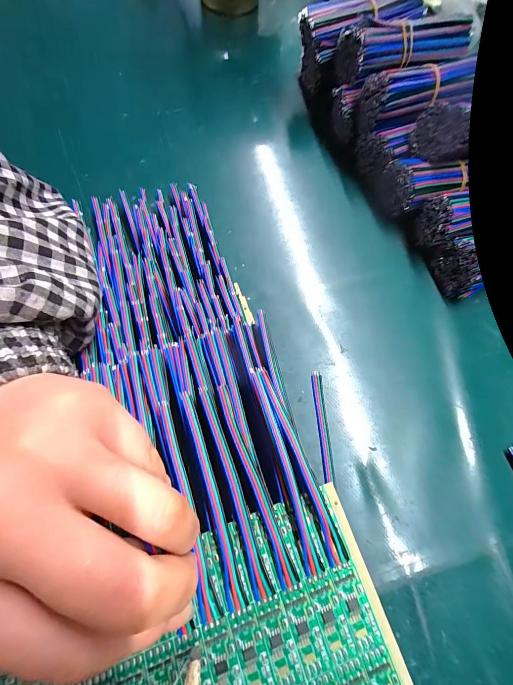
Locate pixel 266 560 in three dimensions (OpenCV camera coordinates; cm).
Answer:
(0.4, 9.9, 14.1)

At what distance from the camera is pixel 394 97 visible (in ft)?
0.747

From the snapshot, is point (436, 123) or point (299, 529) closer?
point (299, 529)

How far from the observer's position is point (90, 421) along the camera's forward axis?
0.106 metres

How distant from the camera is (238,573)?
0.139 m

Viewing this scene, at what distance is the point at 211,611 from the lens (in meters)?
0.134

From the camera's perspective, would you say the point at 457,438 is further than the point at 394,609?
Yes

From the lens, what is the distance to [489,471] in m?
0.199

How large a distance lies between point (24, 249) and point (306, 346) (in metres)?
0.173

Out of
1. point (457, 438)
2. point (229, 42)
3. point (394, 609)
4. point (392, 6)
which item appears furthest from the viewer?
point (229, 42)

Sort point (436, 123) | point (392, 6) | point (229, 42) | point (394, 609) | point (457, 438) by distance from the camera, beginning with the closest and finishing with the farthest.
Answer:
point (394, 609)
point (457, 438)
point (436, 123)
point (392, 6)
point (229, 42)

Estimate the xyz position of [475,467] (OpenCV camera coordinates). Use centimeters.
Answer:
(14.0, 8.0, 19.9)

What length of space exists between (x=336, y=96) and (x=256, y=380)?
261 millimetres

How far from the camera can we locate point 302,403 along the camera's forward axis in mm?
207

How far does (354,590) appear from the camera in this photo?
0.452 ft

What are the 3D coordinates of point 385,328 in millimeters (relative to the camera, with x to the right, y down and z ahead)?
(95, -10, 229)

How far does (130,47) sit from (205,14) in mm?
164

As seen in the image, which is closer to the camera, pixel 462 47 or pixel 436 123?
pixel 436 123

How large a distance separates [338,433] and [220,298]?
0.380 feet

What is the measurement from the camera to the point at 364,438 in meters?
0.203

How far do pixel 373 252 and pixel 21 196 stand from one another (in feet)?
0.840

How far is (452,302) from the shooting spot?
0.238 m

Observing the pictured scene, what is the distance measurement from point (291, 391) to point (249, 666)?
13.2 centimetres
